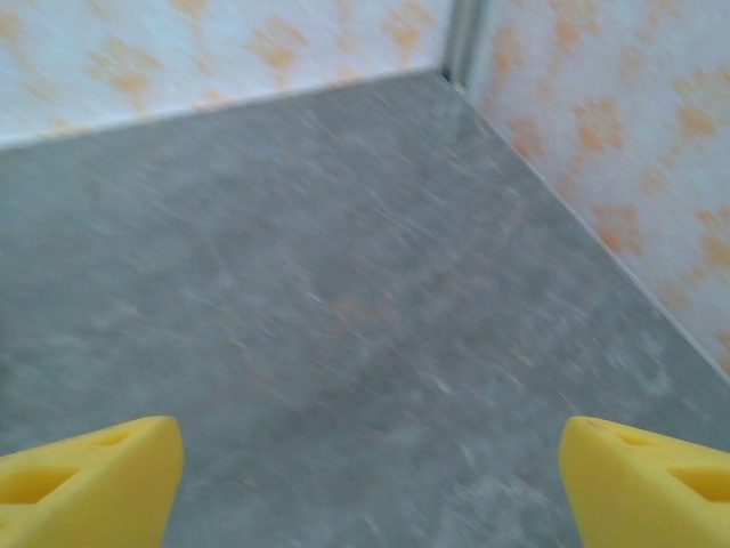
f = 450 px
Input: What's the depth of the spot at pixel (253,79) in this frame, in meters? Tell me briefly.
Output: Approximately 0.455 m.
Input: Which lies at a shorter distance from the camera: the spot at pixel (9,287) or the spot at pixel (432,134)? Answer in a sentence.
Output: The spot at pixel (9,287) is closer.
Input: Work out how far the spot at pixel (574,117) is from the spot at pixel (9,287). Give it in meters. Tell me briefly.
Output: Just about 0.461 m.
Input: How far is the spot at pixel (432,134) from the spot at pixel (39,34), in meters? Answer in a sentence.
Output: My estimate is 0.339 m.
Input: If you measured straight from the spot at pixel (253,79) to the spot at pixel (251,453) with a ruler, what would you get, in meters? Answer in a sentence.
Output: It's about 0.369 m.
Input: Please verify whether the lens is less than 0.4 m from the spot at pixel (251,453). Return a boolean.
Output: true
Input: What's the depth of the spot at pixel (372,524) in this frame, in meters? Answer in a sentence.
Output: It's about 0.221 m away.
